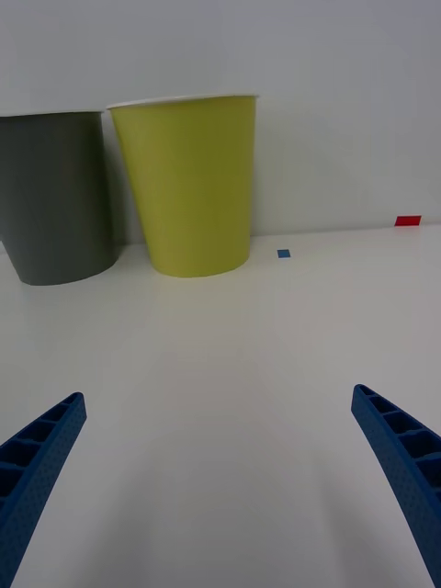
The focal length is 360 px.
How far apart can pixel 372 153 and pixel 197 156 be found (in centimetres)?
33.5

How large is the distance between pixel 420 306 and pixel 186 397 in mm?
284

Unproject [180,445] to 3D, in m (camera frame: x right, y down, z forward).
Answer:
(-0.028, 0.108, 0.257)

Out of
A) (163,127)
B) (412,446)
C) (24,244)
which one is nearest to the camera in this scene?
(412,446)

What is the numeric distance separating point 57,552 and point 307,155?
0.605 m

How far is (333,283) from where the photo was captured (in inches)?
18.58

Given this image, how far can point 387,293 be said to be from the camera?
1.434 feet

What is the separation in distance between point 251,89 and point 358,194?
0.839 feet

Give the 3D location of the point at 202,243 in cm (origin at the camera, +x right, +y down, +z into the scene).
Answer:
(-2.3, -7.0, 50.0)

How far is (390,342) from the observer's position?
348mm

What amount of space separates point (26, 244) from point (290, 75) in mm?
467

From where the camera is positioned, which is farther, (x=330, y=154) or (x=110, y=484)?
(x=330, y=154)

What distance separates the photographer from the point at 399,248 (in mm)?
565

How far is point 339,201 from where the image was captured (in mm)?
645

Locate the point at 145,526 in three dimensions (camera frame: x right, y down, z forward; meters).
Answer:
(-0.042, 0.134, 0.206)

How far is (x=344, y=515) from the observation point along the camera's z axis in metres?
0.203

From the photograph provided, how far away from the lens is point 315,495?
21.5cm

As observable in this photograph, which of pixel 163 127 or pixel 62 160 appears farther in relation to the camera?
pixel 62 160

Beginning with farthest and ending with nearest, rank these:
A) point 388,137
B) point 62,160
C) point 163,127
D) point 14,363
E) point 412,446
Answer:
point 388,137, point 62,160, point 163,127, point 14,363, point 412,446

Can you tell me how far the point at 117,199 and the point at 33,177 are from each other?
7.56 inches

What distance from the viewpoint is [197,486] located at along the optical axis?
0.744 feet

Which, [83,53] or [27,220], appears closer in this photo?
[27,220]

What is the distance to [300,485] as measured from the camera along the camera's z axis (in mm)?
222
